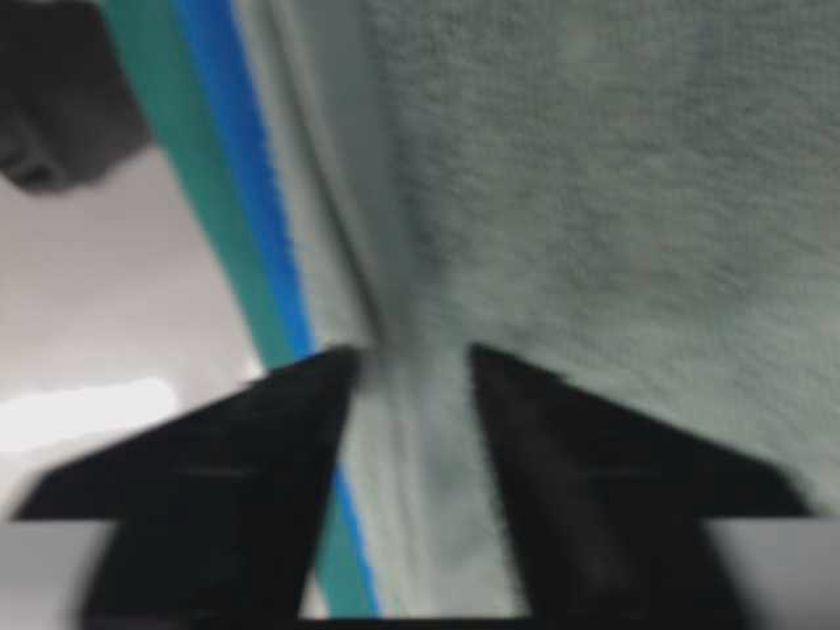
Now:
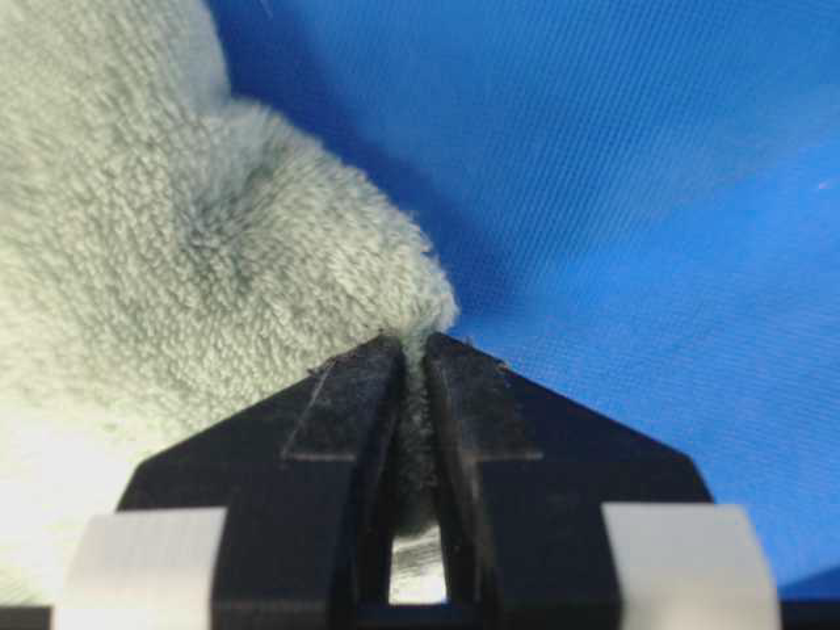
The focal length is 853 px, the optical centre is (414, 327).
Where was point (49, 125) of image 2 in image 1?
out of view
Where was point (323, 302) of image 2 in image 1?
out of view
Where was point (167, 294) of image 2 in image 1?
out of view
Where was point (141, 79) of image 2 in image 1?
out of view
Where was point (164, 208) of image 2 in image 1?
out of view
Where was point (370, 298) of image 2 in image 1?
out of view
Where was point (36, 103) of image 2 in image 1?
out of view
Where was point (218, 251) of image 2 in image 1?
out of view
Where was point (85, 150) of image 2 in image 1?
out of view
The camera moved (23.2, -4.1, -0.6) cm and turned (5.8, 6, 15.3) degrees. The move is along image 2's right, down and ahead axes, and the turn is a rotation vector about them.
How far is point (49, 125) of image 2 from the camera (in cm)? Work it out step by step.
Match in image 1: out of view, so can't triangulate
Depth by eye ≈ 14.0 cm
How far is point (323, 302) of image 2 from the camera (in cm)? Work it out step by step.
Match in image 1: out of view, so can't triangulate
Depth by eye ≈ 14.7 cm
